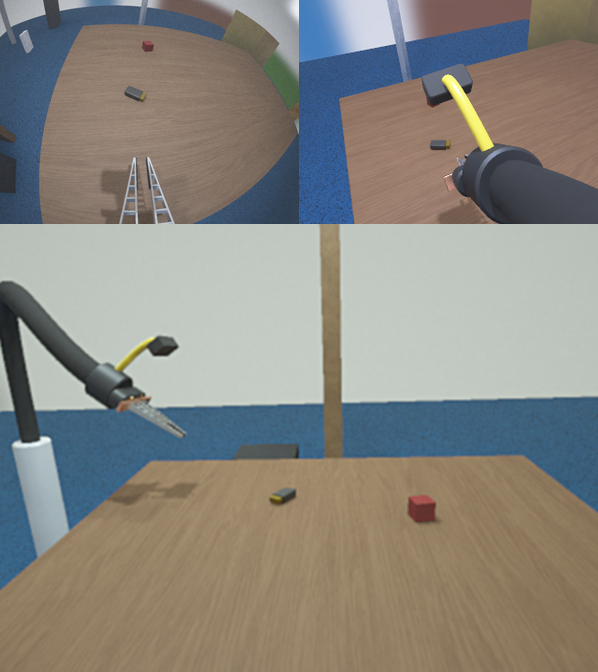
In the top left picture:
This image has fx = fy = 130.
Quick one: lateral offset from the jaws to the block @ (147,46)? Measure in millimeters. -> That's 46 millimeters to the right.
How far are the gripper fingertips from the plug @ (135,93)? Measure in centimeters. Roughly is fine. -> I'd put it at 20 centimeters.
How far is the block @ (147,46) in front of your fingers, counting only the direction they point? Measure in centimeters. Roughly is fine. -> Roughly 39 centimeters.
